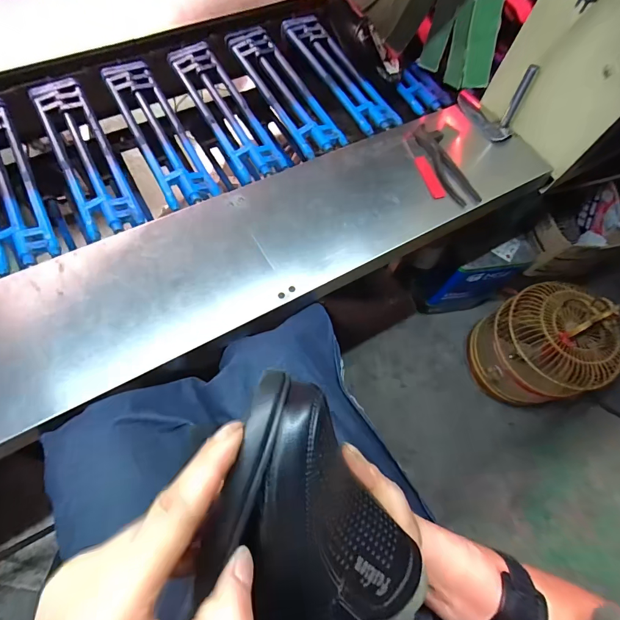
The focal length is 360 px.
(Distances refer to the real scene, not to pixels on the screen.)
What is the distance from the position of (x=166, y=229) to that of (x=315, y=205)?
10.02 inches

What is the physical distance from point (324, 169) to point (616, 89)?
0.47m

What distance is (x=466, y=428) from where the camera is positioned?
1.25 meters

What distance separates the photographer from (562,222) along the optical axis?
1348mm

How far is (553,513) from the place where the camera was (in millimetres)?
1224

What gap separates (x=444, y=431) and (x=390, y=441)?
0.19m

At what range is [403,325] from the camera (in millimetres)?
1380

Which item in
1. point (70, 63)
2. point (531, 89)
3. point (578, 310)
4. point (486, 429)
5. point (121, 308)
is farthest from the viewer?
point (486, 429)

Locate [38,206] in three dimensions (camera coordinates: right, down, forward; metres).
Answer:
(-0.488, -0.186, 0.649)

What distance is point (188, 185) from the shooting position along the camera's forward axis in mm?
663

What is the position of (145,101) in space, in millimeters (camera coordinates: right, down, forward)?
(-352, -446, 772)

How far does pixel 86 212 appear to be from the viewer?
0.64m

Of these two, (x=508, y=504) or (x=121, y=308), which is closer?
(x=121, y=308)

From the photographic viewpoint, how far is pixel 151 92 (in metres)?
0.78

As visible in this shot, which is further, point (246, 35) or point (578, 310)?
point (578, 310)

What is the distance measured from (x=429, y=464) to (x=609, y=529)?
2.131ft

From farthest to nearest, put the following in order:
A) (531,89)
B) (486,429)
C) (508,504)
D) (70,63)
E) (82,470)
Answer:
(486,429)
(508,504)
(70,63)
(531,89)
(82,470)

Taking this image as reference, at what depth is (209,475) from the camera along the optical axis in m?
0.16

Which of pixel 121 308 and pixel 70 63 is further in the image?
pixel 70 63

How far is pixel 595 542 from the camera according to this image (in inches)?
47.72

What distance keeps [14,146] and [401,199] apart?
0.75m

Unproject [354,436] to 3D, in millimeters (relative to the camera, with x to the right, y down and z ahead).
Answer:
(56, 160, 457)

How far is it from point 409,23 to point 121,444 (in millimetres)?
949
